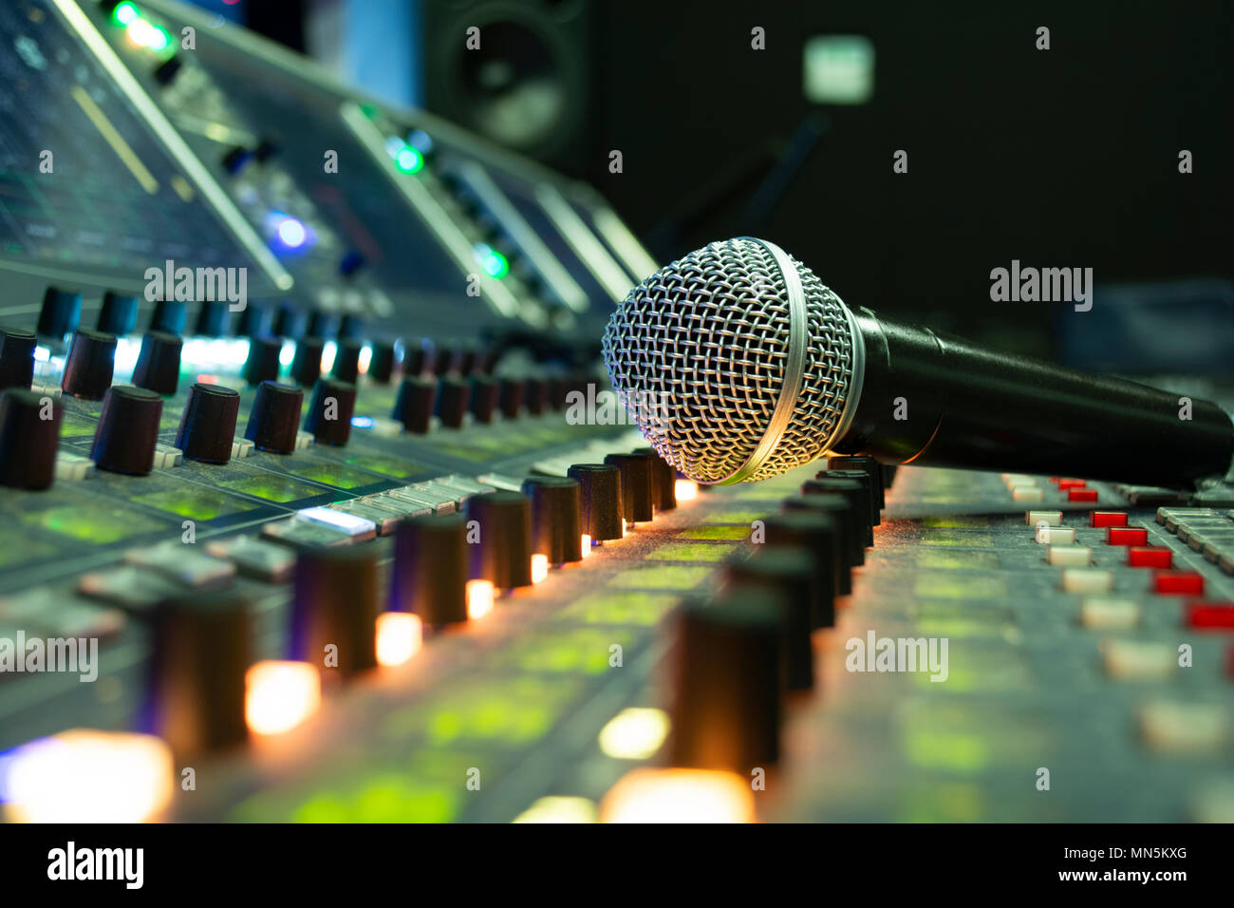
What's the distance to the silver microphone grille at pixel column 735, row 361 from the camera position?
approx. 0.259 m
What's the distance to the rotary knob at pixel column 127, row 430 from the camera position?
approx. 0.234 m
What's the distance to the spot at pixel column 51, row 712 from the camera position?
approx. 0.167 m
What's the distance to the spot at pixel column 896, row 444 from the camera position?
approx. 0.289 m
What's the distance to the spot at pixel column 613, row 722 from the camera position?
approx. 0.175 m
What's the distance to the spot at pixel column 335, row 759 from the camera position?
approx. 0.165 m
